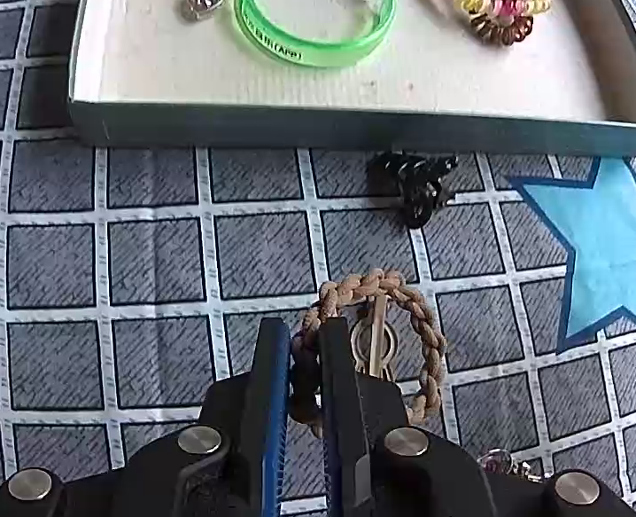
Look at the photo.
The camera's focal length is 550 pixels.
<question>what depth is the spot at (425, 460) at
Measure in inches. Digits only.</question>
<answer>2.9</answer>
<question>how far is it the spot at (425, 460) to the spot at (392, 428)
Measure in inches. Digits only.</question>
<answer>0.6</answer>
<question>Does the spot at (191, 266) lie beyond 4 inches of the camera? (Y/N)</question>
<answer>Y.</answer>
<question>Need the farther of the spot at (259, 434) and the spot at (516, 455) from the camera.</question>
<answer>spot at (516, 455)</answer>
<question>What's the straight distance from the spot at (259, 434) over to the spot at (381, 135) in inches? Digits only.</question>
<answer>6.5</answer>
<question>Camera-to-spot at (349, 151) range in inches? Digits only.</question>
<answer>9.3</answer>
<question>What's the range from the camera to the spot at (381, 135) in inches? Digits only.</question>
<answer>8.8</answer>
